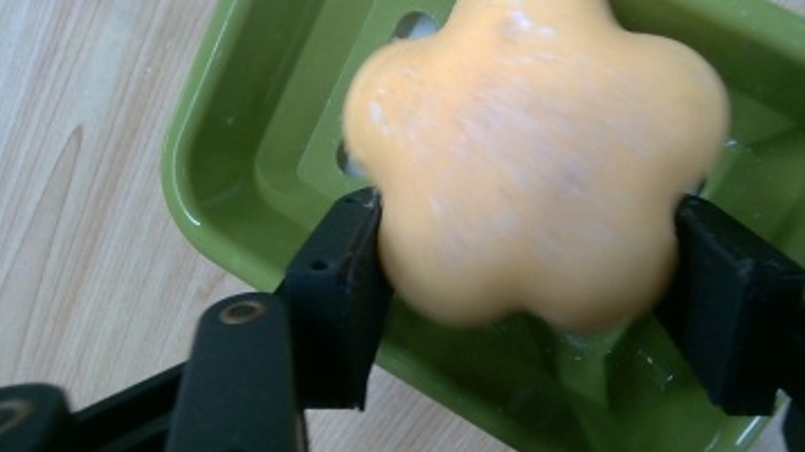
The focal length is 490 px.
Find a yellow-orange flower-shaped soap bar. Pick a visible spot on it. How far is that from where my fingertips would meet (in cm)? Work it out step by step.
Where the fingertips would meet: at (511, 248), depth ≈ 11.4 cm
Yellow-orange flower-shaped soap bar: at (538, 136), depth ≈ 7.3 cm
Forward = object depth - fingertip depth = 7.3 - 11.4 = -4.1 cm
Right of the fingertips ≈ 0.1 cm
Down from the fingertips ≈ -1.9 cm
Distance = √(forward² + right² + down²) = √((-4.1)² + 0.1² + (-1.9)²) = 4.5 cm
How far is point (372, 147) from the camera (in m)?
0.080
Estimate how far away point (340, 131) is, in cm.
12.6
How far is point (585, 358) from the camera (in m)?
0.118
